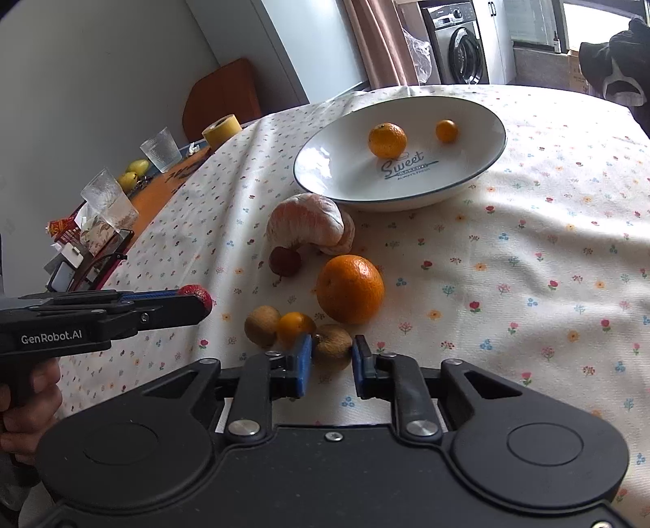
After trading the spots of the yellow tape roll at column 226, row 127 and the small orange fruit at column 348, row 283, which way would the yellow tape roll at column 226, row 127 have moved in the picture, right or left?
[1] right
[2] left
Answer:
[1]
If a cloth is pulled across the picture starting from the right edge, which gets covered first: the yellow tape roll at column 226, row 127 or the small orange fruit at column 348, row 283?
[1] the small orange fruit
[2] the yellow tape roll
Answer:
[1]
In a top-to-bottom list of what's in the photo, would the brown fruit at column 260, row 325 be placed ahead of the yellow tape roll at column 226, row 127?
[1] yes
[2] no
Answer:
[2]
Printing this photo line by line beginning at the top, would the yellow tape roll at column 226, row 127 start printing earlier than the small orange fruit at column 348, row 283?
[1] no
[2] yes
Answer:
[2]
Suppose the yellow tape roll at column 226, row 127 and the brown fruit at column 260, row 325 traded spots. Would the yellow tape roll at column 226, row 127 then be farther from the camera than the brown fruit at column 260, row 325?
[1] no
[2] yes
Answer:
[1]
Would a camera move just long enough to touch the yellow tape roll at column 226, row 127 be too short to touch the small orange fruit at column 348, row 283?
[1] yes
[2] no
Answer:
[2]
